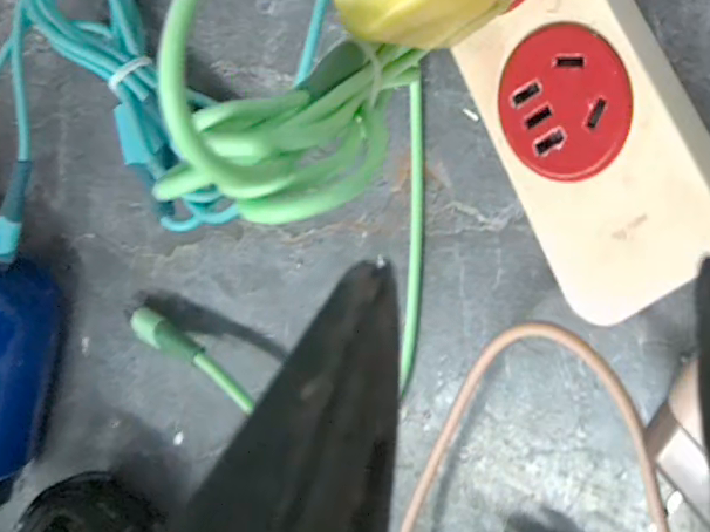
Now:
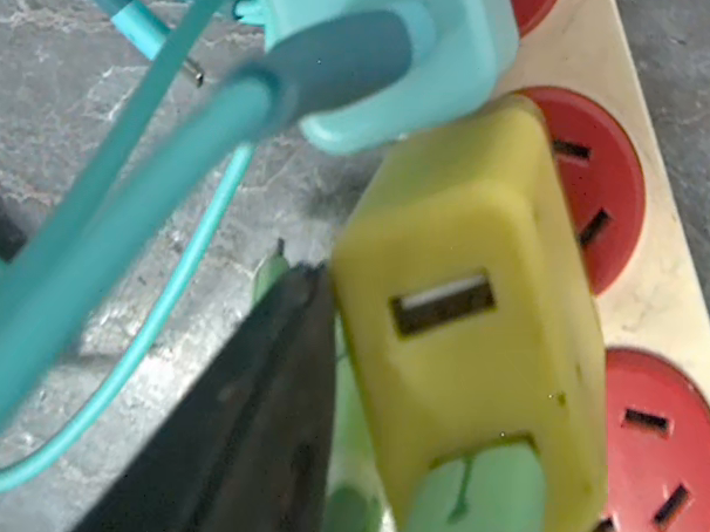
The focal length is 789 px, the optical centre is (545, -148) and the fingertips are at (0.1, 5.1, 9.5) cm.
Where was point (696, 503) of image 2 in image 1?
[613, 109]
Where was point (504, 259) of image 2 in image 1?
out of view
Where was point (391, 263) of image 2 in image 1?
out of view
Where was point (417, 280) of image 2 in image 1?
out of view
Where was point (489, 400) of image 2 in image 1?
out of view
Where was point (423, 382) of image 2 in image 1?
out of view
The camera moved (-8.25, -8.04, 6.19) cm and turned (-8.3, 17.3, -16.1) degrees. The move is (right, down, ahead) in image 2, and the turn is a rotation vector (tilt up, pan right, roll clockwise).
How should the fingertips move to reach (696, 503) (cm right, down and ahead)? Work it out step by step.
Match in image 1: (613, 109)
Lens distortion: small
Without the rotation = (613, 109) rotated by (8.3, -17.3, 16.1) degrees = (318, -31)
Disparity in y = -31 - 503 = -534 px
Pixels from centre = -31 - (-148) = 117 px
Depth = (focal length * move down - pixels from centre * move ahead) / disparity = (789 * (-8.04) - 117 * 6.19) / (-534) = (-6343.56 - 724.23) / (-534) = -7067.79 / (-534) = 13.2 cm
Right of the camera: about 2.5 cm
Down from the camera: about 10.2 cm
Offset = (right, down, depth) - fingertips = (2.5, 10.2, 13.2) - (0.1, 5.1, 9.5) = (2.4, 5.1, 3.7) cm
Between the fingers? no
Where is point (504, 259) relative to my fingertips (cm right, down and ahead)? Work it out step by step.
Match in image 1: out of view, so can't triangulate
Depth by eye: about 8.8 cm
Right of the camera: about -0.5 cm
Down from the camera: about 4.2 cm
Offset = (right, down, depth) - fingertips = (-0.5, 4.2, 8.8) - (0.1, 5.1, 9.5) = (-0.6, -0.9, -0.7) cm
Between the fingers? maybe
